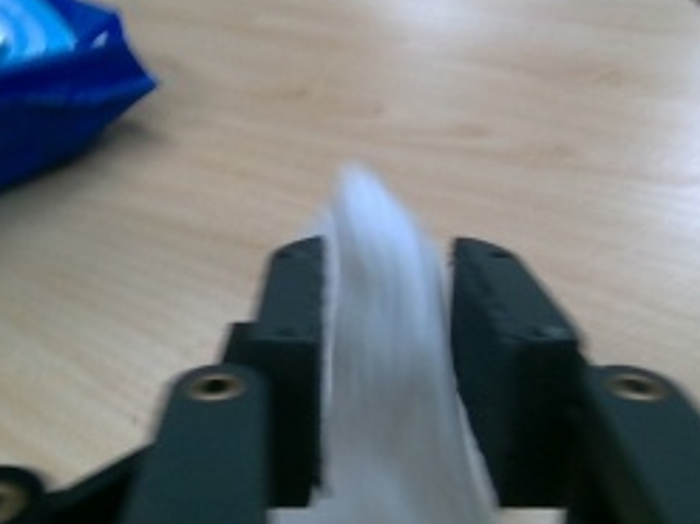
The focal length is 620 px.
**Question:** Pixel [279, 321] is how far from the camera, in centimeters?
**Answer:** 8.0

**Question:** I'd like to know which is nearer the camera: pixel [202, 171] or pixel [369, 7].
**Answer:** pixel [202, 171]

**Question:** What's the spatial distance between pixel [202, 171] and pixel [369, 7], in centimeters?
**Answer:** 16.2

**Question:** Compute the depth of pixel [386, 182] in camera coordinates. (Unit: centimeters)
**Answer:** 24.9

